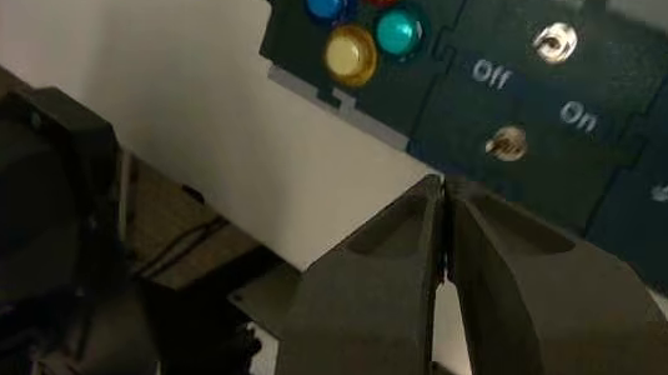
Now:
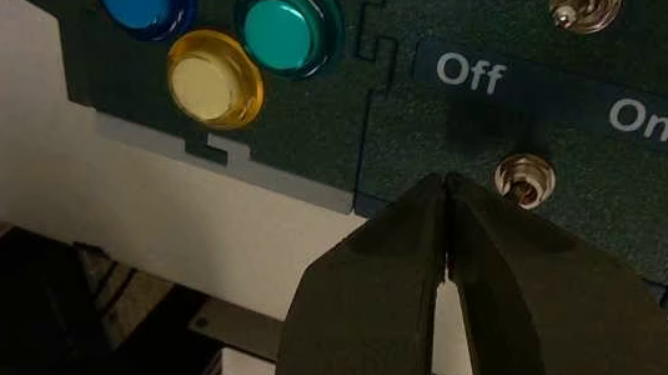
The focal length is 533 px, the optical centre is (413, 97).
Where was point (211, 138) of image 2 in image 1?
[335, 90]
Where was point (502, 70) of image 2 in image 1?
[509, 74]
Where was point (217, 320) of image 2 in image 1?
[252, 295]
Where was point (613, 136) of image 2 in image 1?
[561, 124]
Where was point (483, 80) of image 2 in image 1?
[498, 79]
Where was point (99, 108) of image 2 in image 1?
[274, 61]
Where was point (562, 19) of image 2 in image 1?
[543, 51]
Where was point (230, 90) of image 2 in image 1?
[358, 62]
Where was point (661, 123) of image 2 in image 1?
[589, 119]
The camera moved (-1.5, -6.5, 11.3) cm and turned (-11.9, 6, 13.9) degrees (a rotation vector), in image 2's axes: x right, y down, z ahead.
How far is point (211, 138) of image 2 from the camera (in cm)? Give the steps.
In image 1: (335, 90)
Lens distortion: small
Without the rotation = (335, 90) rotated by (11.9, -6, -13.9) degrees = (262, 4)
Parallax in y = 4 - 138 = -134 px
Pixels from centre = 4 - 97 = -93 px
Depth = (focal length · move down - pixels from centre · move ahead) / parallax = (533 · (-6.5) - (-93) · 11.3) / (-134) = (-3464.5 - (-1050.9)) / (-134) = -2413.6 / (-134) = 18.0 cm
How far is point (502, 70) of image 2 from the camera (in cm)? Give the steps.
In image 1: (509, 74)
Lens distortion: small
Without the rotation = (509, 74) rotated by (11.9, -6, -13.9) degrees = (433, -54)
Parallax in y = -54 - 70 = -124 px
Pixels from centre = -54 - 97 = -151 px
Depth = (focal length · move down - pixels from centre · move ahead) / parallax = (533 · (-6.5) - (-151) · 11.3) / (-124) = (-3464.5 - (-1706.3)) / (-124) = -1758.2 / (-124) = 14.2 cm
